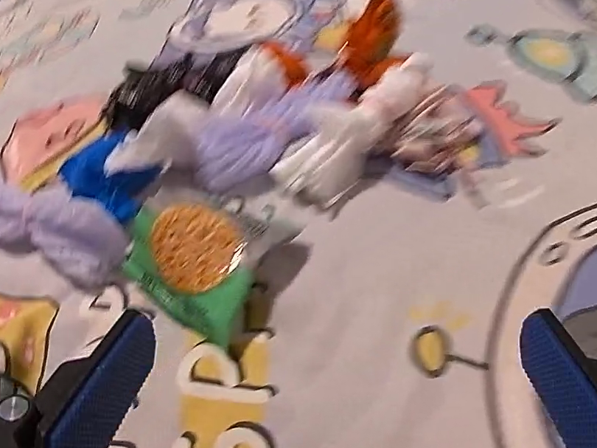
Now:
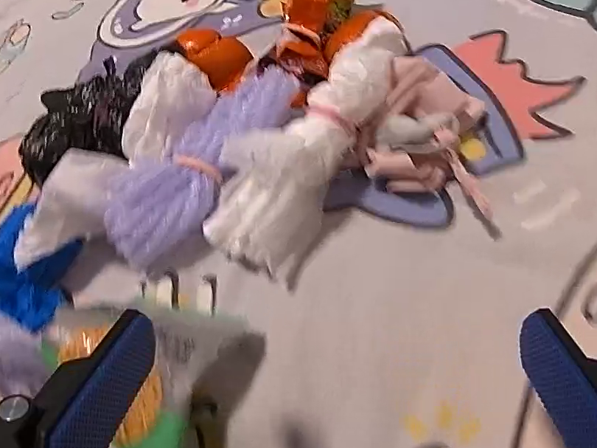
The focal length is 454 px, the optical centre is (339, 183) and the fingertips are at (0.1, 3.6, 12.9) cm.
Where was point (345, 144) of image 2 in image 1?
[384, 129]
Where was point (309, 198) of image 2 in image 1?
[357, 156]
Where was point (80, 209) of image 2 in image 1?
[181, 134]
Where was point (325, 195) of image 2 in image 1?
[365, 161]
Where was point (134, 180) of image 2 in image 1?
[225, 125]
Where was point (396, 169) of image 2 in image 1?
[418, 153]
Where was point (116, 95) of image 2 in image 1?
[206, 72]
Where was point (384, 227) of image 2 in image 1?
[404, 189]
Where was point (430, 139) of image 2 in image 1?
[445, 134]
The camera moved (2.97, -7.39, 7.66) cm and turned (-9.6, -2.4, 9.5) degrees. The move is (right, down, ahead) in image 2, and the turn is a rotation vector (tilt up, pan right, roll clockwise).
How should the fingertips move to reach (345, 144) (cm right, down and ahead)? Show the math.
In image 1: (384, 129)
Lens distortion: small
Corrected for the turn = (384, 129) rotated by (9.6, 2.4, -9.5) degrees = (389, 41)
Disparity in y = 41 - 144 = -103 px
Pixels from centre = 41 - 183 = -142 px
Depth = (focal length * move down - pixels from centre * move ahead) / disparity = (454 * (-7.39) - (-142) * 7.66) / (-103) = (-3355.06 - (-1087.72)) / (-103) = -2267.34 / (-103) = 22.0 cm
Right of the camera = (x - centre x) * depth / focal length = (345 - 339) * 22.0 / 454 = 0.3 cm
Down from the camera = (y - centre y) * depth / focal length = (144 - 183) * 22.0 / 454 = -1.9 cm
From the fingertips = (right, down, depth) - fingertips = (0.3, -1.9, 22.0) - (0.1, 3.6, 12.9) = (0.2, -5.5, 9.1) cm
Would the fingertips close on that exact spot? no
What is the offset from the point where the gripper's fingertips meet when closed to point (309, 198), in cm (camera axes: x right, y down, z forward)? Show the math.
In image 1: (357, 156)
Lens distortion: small
Corrected for the turn = (357, 156) rotated by (9.6, 2.4, -9.5) degrees = (365, 74)
Disparity in y = 74 - 198 = -124 px
Pixels from centre = 74 - 183 = -109 px
Depth = (focal length * move down - pixels from centre * move ahead) / disparity = (454 * (-7.39) - (-109) * 7.66) / (-124) = (-3355.06 - (-834.94)) / (-124) = -2520.12 / (-124) = 20.3 cm
Right of the camera = (x - centre x) * depth / focal length = (309 - 339) * 20.3 / 454 = -1.3 cm
Down from the camera = (y - centre y) * depth / focal length = (198 - 183) * 20.3 / 454 = 0.7 cm
From the fingertips = (right, down, depth) - fingertips = (-1.3, 0.7, 20.3) - (0.1, 3.6, 12.9) = (-1.4, -2.9, 7.4) cm
Would the fingertips close on that exact spot? no
